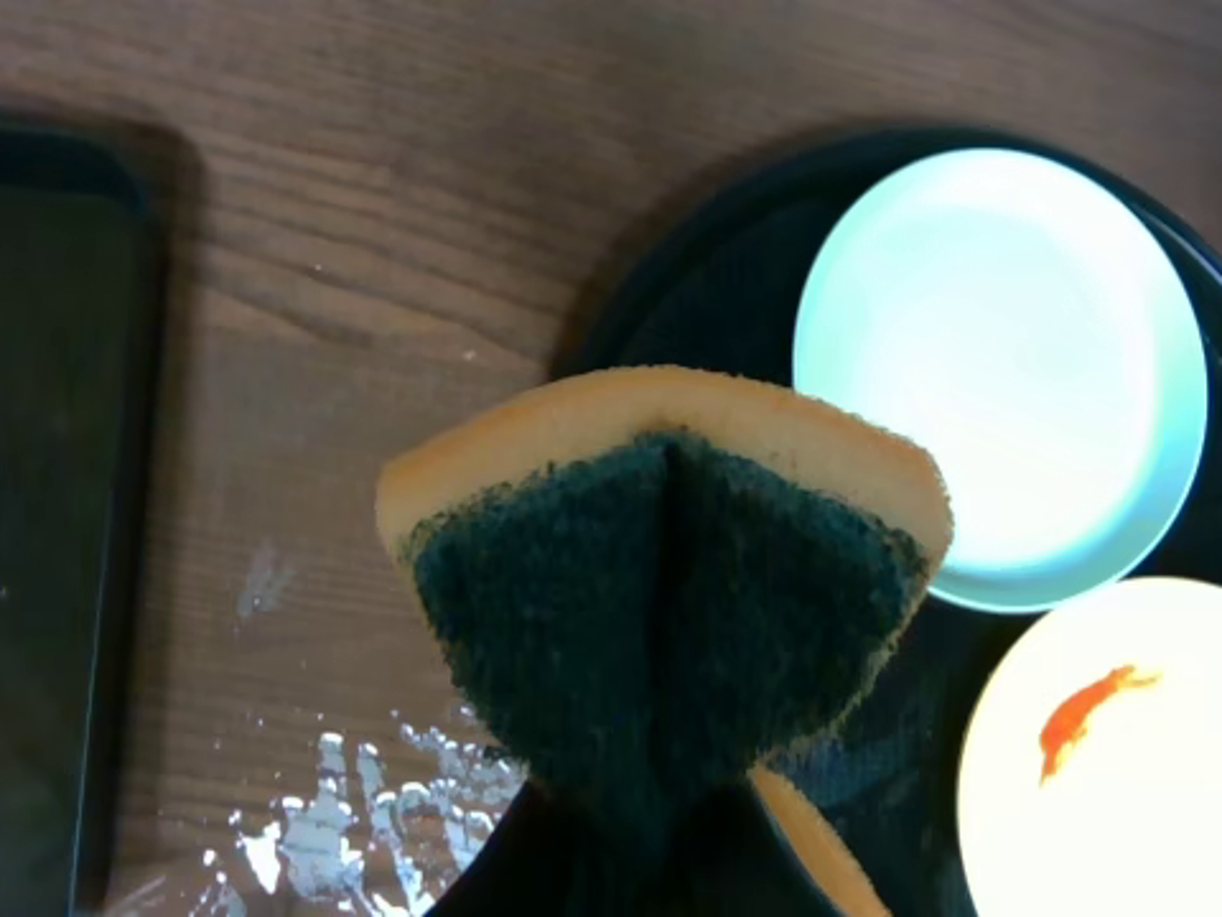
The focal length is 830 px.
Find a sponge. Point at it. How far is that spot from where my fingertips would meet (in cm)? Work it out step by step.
Where the fingertips would meet: pixel (632, 752), depth ≈ 9.5 cm
Sponge: pixel (665, 536), depth ≈ 6.9 cm
Ahead = object depth − fingertip depth = 6.9 − 9.5 = -2.6 cm
Right of the fingertips ≈ 0.3 cm
Down from the fingertips ≈ -2.7 cm
Straight-line distance = √(ahead² + right² + down²) = √((-2.6)² + 0.3² + (-2.7)²) = 3.8 cm
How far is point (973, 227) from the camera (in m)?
0.345
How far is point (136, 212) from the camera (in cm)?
28.6
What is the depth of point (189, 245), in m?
0.294
